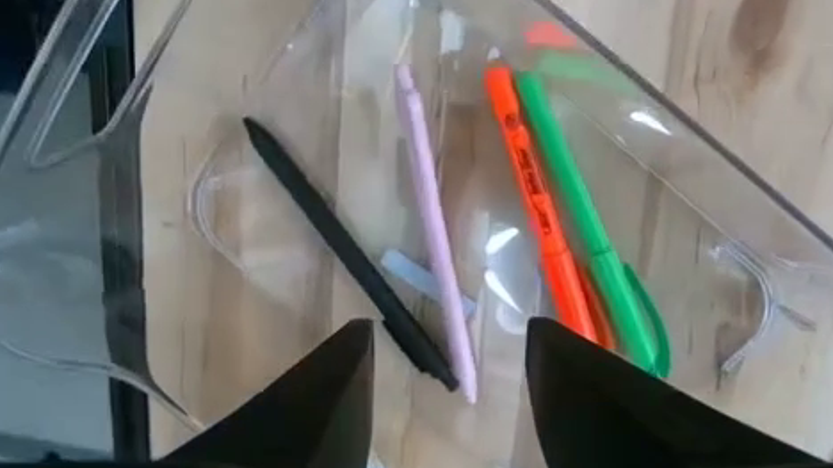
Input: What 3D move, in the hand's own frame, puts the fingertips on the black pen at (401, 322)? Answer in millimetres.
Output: 11 millimetres to the left, then 68 millimetres down, then 133 millimetres forward
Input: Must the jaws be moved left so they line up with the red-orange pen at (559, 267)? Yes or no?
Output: No
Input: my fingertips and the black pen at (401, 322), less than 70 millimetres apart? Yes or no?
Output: No
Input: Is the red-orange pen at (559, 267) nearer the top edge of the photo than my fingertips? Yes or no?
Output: Yes
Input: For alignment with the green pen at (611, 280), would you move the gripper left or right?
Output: Right
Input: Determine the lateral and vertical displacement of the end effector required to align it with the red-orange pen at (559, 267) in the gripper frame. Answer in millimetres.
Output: 53 millimetres to the right, then 36 millimetres down
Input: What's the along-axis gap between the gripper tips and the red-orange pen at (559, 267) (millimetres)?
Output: 120 millimetres
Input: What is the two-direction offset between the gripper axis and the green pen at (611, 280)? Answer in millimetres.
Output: 73 millimetres to the right, then 39 millimetres down
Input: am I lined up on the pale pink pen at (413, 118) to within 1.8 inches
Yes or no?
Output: Yes
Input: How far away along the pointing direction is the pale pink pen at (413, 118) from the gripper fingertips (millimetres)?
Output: 147 millimetres
